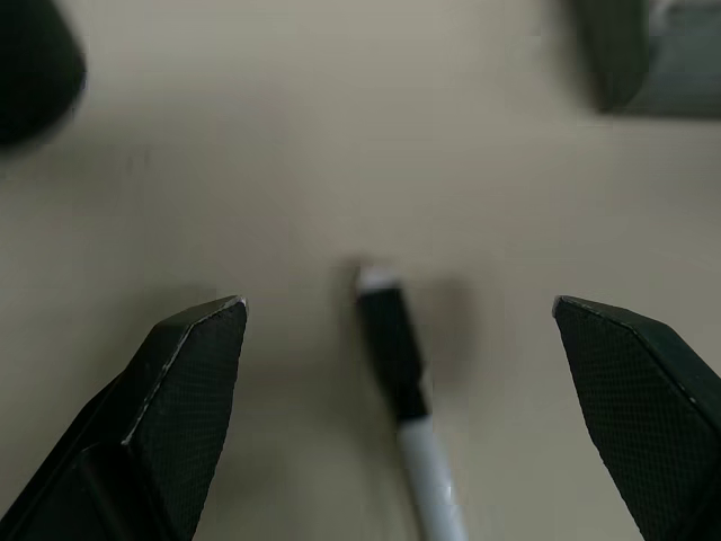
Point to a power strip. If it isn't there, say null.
null
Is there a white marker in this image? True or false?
True
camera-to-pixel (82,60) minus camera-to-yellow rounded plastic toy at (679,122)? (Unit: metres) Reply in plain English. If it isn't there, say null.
null
